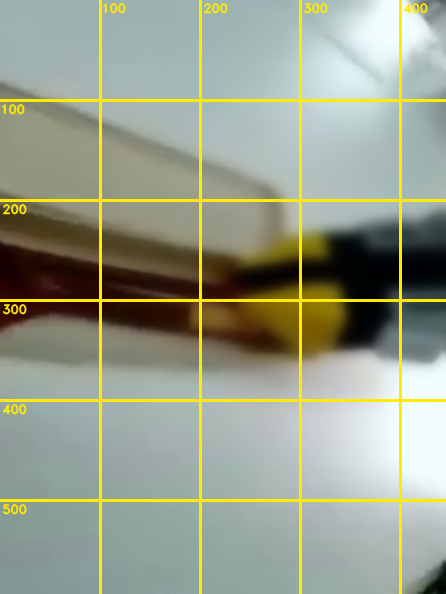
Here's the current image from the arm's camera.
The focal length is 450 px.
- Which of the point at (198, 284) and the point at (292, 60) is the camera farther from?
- It's the point at (292, 60).
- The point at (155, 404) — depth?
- 19.6 centimetres, roughly.
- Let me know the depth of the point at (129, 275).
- 19.3 centimetres or so.
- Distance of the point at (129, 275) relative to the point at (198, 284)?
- About 3.7 centimetres.
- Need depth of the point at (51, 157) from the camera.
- Approximately 18.5 centimetres.
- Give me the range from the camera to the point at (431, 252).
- 21.9 centimetres from the camera.
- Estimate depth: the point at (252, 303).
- I'd say 19.8 centimetres.
